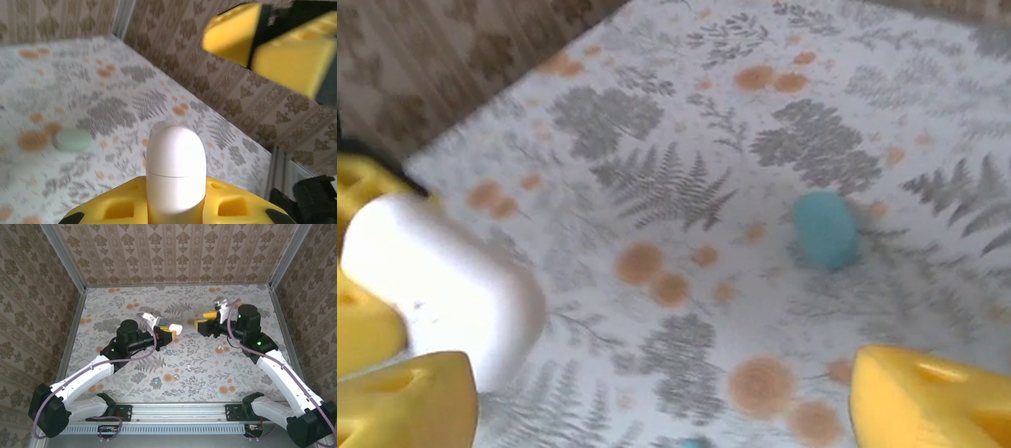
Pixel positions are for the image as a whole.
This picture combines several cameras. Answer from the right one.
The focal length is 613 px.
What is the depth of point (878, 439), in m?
0.084
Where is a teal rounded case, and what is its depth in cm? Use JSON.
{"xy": [826, 232], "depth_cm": 43.5}
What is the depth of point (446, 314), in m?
0.155
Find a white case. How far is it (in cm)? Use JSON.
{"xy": [449, 294], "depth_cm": 15.4}
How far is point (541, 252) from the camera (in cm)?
54.8
